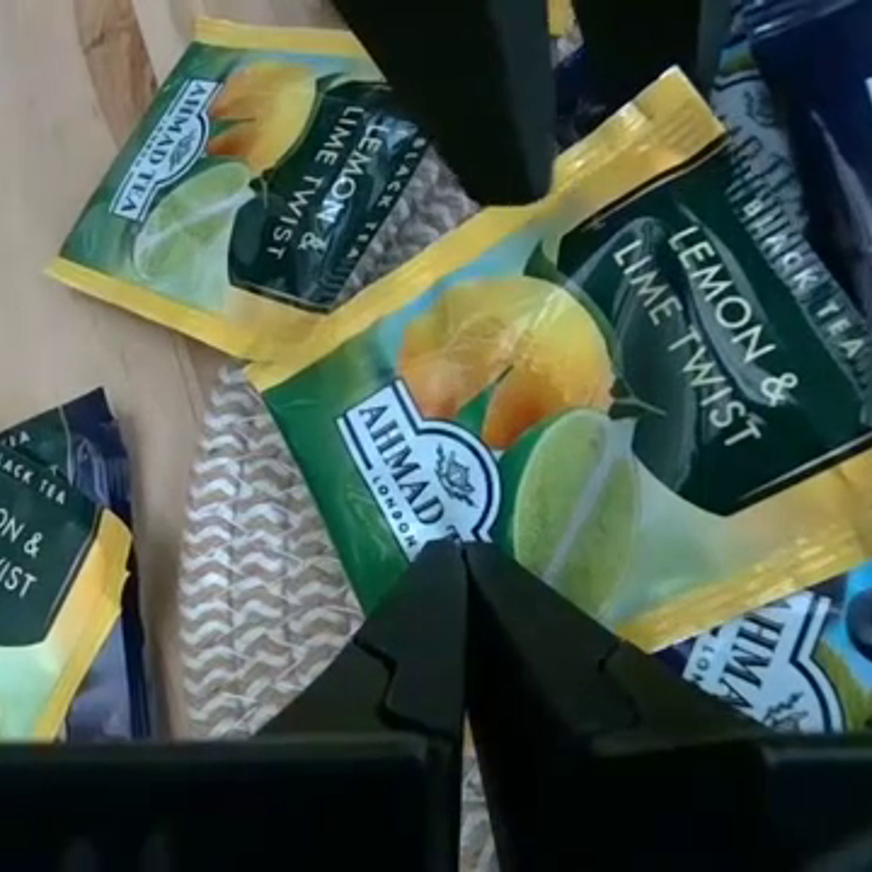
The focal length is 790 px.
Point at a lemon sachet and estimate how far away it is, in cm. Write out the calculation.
Pixel: (606, 396)
Opposite edges: (451, 232), (724, 618)
Apparent size = √((724 − 451)² + (618 − 232)²) = 473 px
Actual size ≈ 6.0 cm
Distance = focal length × actual size ÷ apparent size = 790 × 6.0 ÷ 473 = 10.0 cm
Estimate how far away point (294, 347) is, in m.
0.116
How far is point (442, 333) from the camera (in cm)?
10.5
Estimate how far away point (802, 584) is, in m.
0.085
